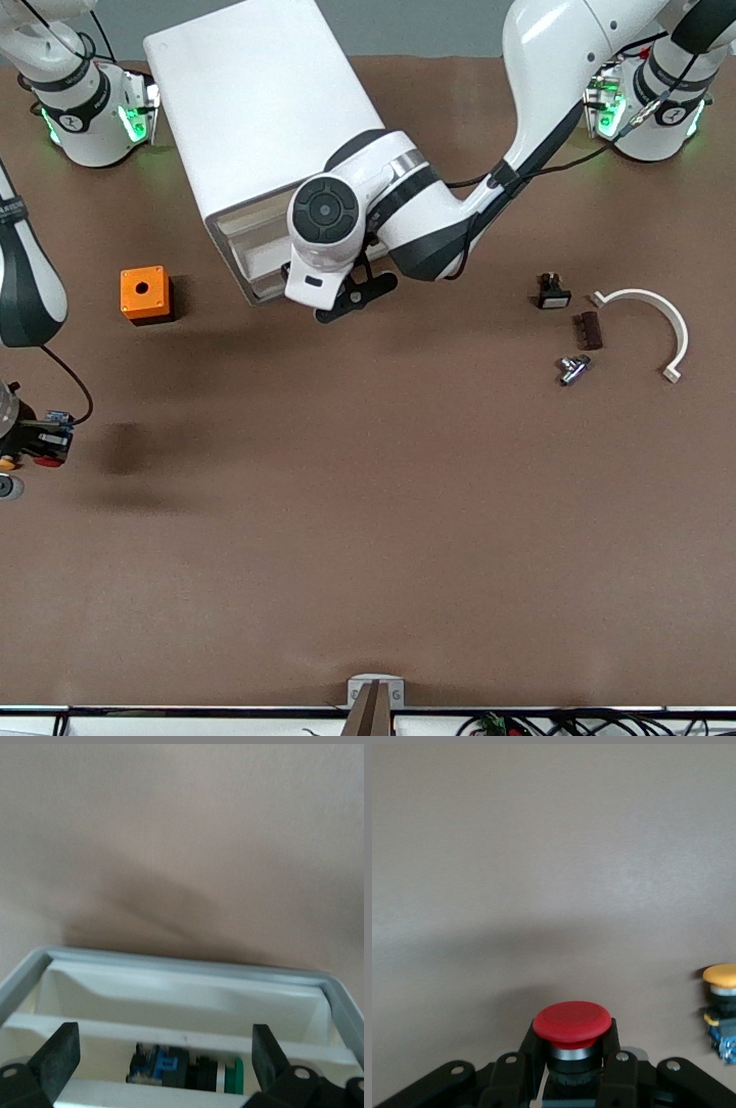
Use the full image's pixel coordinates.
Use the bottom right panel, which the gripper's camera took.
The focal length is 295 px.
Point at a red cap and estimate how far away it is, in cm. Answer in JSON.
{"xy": [573, 1021], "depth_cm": 13.9}
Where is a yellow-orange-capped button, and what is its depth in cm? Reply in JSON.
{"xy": [730, 1009], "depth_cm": 23.8}
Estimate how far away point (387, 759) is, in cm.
24.6
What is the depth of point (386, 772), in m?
0.246
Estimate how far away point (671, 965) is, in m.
0.262
